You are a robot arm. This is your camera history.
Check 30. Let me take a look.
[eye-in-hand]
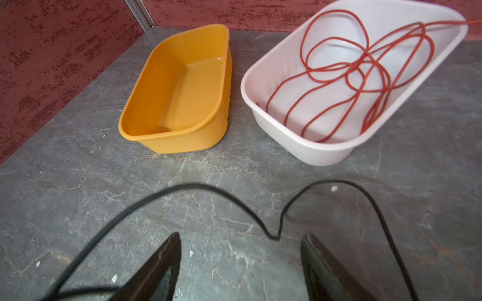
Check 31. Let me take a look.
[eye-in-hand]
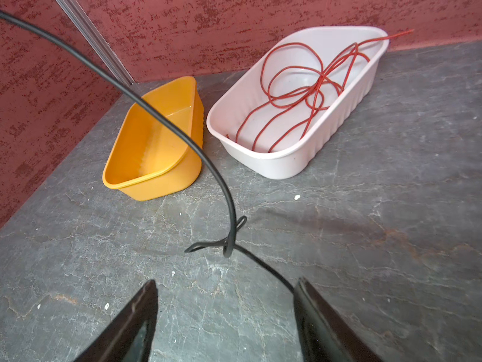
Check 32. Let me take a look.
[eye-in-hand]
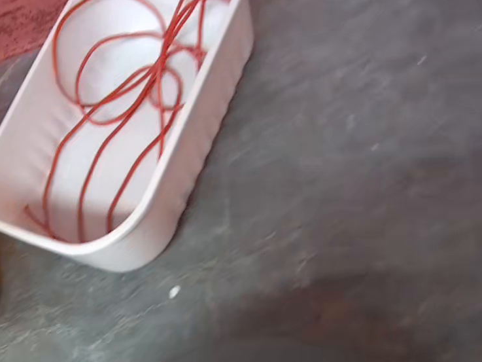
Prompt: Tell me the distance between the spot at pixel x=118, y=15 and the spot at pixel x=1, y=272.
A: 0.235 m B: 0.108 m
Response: A

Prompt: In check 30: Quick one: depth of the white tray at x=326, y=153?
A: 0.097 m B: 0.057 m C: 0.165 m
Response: C

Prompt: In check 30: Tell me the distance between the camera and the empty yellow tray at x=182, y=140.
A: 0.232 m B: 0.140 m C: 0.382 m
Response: A

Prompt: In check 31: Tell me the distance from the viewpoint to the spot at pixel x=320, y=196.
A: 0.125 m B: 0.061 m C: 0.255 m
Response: C

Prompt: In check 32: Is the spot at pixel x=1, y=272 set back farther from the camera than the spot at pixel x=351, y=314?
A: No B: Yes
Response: B

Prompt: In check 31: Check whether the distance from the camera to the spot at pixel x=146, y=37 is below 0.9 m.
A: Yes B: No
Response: A

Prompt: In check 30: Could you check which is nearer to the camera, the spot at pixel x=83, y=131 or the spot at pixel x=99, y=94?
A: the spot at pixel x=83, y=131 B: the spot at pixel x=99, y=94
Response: A

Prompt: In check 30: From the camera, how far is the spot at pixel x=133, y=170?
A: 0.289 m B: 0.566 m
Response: A

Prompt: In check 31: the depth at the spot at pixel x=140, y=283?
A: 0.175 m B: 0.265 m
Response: B

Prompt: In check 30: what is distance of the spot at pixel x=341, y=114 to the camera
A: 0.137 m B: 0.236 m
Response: B

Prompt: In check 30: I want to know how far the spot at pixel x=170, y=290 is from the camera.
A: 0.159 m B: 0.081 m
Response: B

